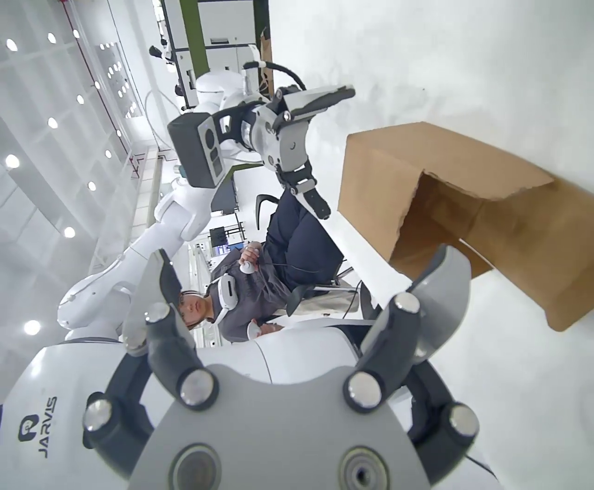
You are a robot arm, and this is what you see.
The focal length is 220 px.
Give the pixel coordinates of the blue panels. not in view
The spot at pixel 99,151 is how far from the spot at pixel 312,53 (centimetres)? 711.6
At which pixel can you see a carton, and how far away, in centimetres? 417,158, 13.4 cm
